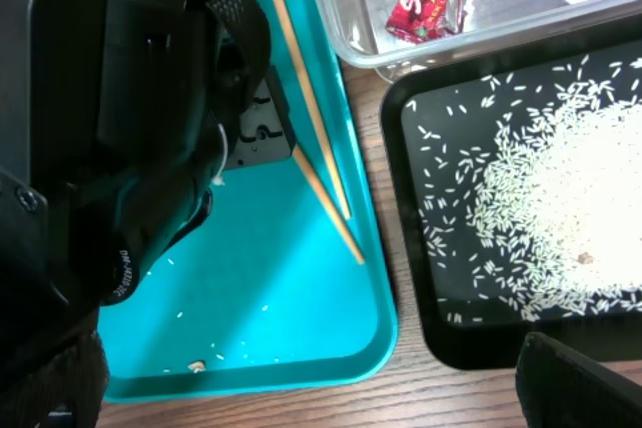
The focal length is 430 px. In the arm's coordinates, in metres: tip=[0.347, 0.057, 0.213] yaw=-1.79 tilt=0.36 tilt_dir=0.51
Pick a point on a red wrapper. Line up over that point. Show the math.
Red wrapper: at (417, 24)
Going straight down, the gripper lands at: (385, 198)
Error right in the image ≈ 0.017 m
Error up in the image ≈ 0.111 m
Image right, in the arm's axes = (cos(yaw), sin(yaw)) = (cos(-1.79), sin(-1.79)) = (-0.217, -0.976)
Image up, in the arm's axes = (-sin(yaw), cos(yaw)) = (0.976, -0.217)
Move = error right * image right + error up * image up = 0.017 * (-0.217, -0.976) + 0.111 * (0.976, -0.217) = (0.105, -0.041) m
Target = tip + move = (0.347, 0.057) + (0.105, -0.041) = (0.452, 0.016) m
Length of the move = sqrt(0.105^2 + (-0.041)^2) = 0.113 m
Lined up already (within 0.02 m)? 0.113 >= 0.02, so no
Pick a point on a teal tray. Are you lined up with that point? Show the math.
Teal tray: at (288, 310)
Going straight down, the gripper lands at: (385, 198)
Error right in the image ≈ -0.071 m
Error up in the image ≈ -0.091 m
Image right, in the arm's axes = (cos(yaw), sin(yaw)) = (cos(-1.79), sin(-1.79)) = (-0.217, -0.976)
Image up, in the arm's axes = (-sin(yaw), cos(yaw)) = (0.976, -0.217)
Move = error right * image right + error up * image up = -0.071 * (-0.217, -0.976) + (-0.091) * (0.976, -0.217) = (-0.073, 0.089) m
Target = tip + move = (0.347, 0.057) + (-0.073, 0.089) = (0.274, 0.146) m
Length of the move = sqrt((-0.073)^2 + 0.089^2) = 0.115 m
Lined up (within 0.02 m)? 0.115 >= 0.02, so no
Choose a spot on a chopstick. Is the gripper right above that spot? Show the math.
Chopstick: at (279, 0)
Going straight down, the gripper lands at: (385, 198)
Error right in the image ≈ -0.076 m
Error up in the image ≈ 0.135 m
Image right, in the arm's axes = (cos(yaw), sin(yaw)) = (cos(-1.79), sin(-1.79)) = (-0.217, -0.976)
Image up, in the arm's axes = (-sin(yaw), cos(yaw)) = (0.976, -0.217)
Move = error right * image right + error up * image up = -0.076 * (-0.217, -0.976) + 0.135 * (0.976, -0.217) = (0.148, 0.045) m
Target = tip + move = (0.347, 0.057) + (0.148, 0.045) = (0.495, 0.102) m
Length of the move = sqrt(0.148^2 + 0.045^2) = 0.155 m
Lined up (within 0.02 m)? 0.155 >= 0.02, so no
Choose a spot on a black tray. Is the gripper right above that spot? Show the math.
Black tray: at (620, 336)
Going straight down, the gripper lands at: (385, 198)
Error right in the image ≈ 0.150 m
Error up in the image ≈ -0.078 m
Image right, in the arm's axes = (cos(yaw), sin(yaw)) = (cos(-1.79), sin(-1.79)) = (-0.217, -0.976)
Image up, in the arm's axes = (-sin(yaw), cos(yaw)) = (0.976, -0.217)
Move = error right * image right + error up * image up = 0.150 * (-0.217, -0.976) + (-0.078) * (0.976, -0.217) = (-0.109, -0.129) m
Target = tip + move = (0.347, 0.057) + (-0.109, -0.129) = (0.238, -0.072) m
Length of the move = sqrt((-0.109)^2 + (-0.129)^2) = 0.169 m
Lined up (within 0.02 m)? 0.169 >= 0.02, so no
